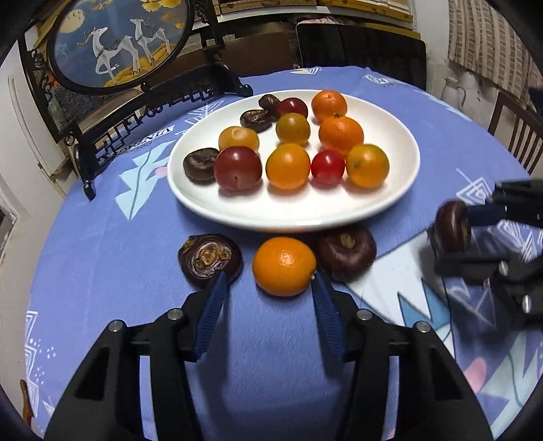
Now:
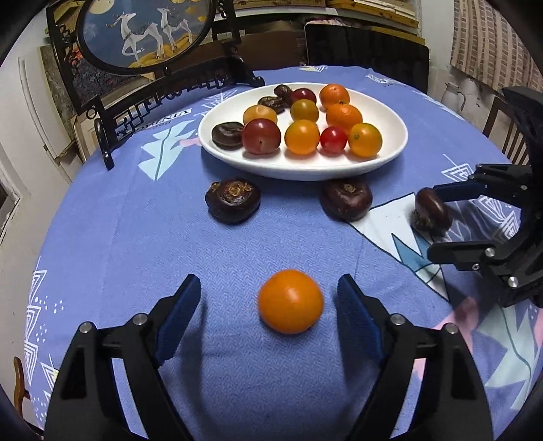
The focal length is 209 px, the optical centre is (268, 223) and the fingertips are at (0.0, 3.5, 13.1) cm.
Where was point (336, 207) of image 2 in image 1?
[330, 270]
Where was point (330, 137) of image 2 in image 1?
[323, 166]
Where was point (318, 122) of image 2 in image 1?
[310, 140]
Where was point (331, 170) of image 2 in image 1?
[323, 218]
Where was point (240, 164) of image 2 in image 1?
[206, 216]
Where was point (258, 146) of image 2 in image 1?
[234, 183]
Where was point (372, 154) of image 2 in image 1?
[377, 184]
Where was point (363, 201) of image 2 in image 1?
[364, 259]
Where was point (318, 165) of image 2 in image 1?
[309, 206]
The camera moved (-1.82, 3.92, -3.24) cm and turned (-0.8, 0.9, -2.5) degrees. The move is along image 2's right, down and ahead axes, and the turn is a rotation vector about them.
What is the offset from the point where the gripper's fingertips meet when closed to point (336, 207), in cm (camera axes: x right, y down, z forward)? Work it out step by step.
Same point in image 1: (330, 270)
Lens distortion: small
Corrected for the turn = (330, 270) rotated by (0.8, -0.9, 2.5) degrees = (324, 269)
Shift in y = 269 - 207 = 62 px
Pixels from centre = 269 - 223 = 46 px
Depth = (focal length * move down - pixels from centre * move ahead) / shift = (209 * 3.92 - 46 * (-3.24)) / 62 = (819.28 - (-149.04)) / 62 = 968.32 / 62 = 15.6 cm
Right of the camera ~ 5.3 cm
Down from the camera ~ -1.2 cm
From the fingertips = (right, down, depth) - fingertips = (5.3, -1.2, 15.6) - (0.0, 3.5, 13.1) = (5.3, -4.7, 2.5) cm
Between the fingers? no
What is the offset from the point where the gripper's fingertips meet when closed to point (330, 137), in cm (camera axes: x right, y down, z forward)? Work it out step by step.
Same point in image 1: (323, 166)
Lens distortion: too large to triangulate
Depth ~ 18.5 cm
Right of the camera ~ 6.0 cm
Down from the camera ~ -8.3 cm
From the fingertips = (right, down, depth) - fingertips = (6.0, -8.3, 18.5) - (0.0, 3.5, 13.1) = (6.0, -11.8, 5.4) cm
Between the fingers? no
